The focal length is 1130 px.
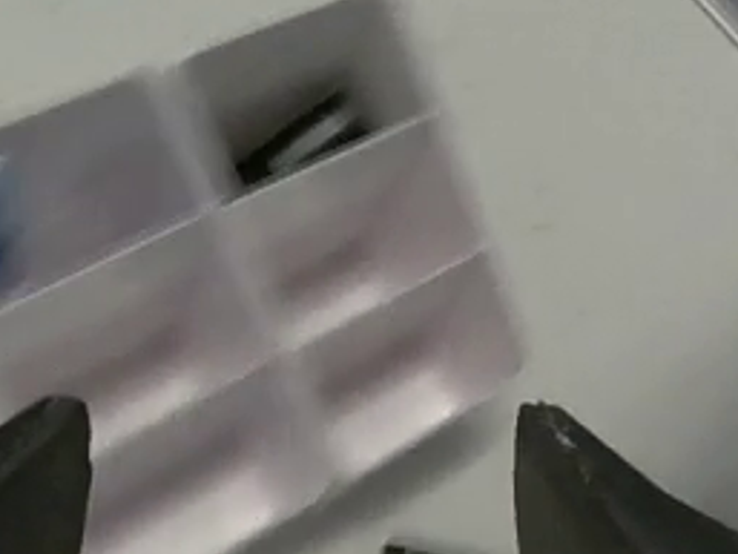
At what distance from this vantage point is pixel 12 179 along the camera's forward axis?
38.2cm

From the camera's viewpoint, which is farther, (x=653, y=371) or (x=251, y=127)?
(x=653, y=371)

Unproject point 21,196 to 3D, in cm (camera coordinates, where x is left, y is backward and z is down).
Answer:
(12.3, -39.5, -2.8)

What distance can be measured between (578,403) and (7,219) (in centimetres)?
26.4

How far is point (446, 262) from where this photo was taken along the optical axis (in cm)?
44.3

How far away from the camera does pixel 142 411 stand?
451 millimetres

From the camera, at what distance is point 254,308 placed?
14.85 inches

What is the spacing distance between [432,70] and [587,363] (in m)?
0.165

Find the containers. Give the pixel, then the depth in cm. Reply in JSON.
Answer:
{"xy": [193, 279], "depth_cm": 40.3}

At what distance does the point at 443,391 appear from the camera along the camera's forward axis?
0.492 meters

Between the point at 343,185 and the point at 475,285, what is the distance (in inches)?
2.55

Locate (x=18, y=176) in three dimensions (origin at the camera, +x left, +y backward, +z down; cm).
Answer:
(12.0, -38.3, -3.4)

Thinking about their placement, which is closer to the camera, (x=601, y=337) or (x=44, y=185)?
(x=44, y=185)

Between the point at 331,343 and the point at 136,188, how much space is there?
0.096 metres

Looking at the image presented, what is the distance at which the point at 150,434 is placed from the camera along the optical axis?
0.393m

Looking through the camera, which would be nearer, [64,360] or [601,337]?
[64,360]

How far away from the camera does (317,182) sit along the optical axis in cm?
42.6

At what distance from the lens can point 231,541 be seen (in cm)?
44.1
